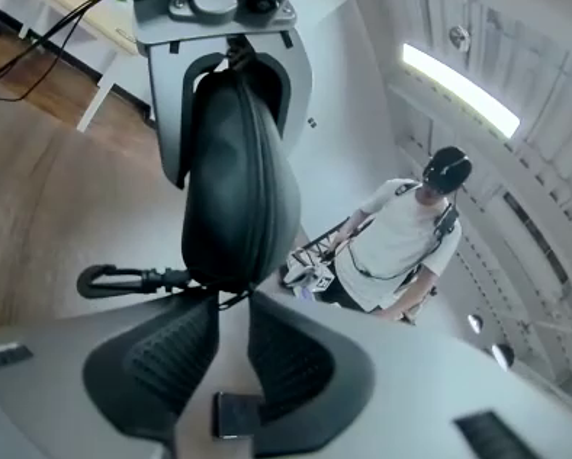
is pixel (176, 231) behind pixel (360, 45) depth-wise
No
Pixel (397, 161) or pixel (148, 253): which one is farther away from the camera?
Pixel (397, 161) is further.
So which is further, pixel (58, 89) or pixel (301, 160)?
Pixel (301, 160).
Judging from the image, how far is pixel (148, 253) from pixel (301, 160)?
~3.53 metres
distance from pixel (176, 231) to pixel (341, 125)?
Just about 3.51 metres.
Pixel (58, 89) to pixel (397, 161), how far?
Straight line: 6.04 metres.
